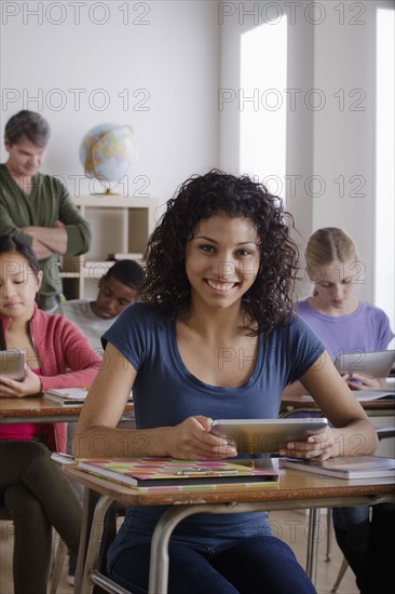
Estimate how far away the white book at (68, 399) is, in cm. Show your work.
Edges: (43, 395), (86, 396)
True span ≈ 12.5 cm
Apparent span = √((86 − 43)² + (396 − 395)²) = 43 px
Focal length ≈ 1520 px
Distance from the camera = focal length × true span ÷ apparent span = 1520 × 12.5 ÷ 43 = 441.9 cm
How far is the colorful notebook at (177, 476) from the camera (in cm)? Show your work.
Edges: (81, 471), (276, 472)
True span ≈ 31.1 cm
Apparent span = √((276 − 81)² + (472 − 471)²) = 195 px
Distance from the camera = focal length × true span ÷ apparent span = 1520 × 31.1 ÷ 195 = 242.4 cm
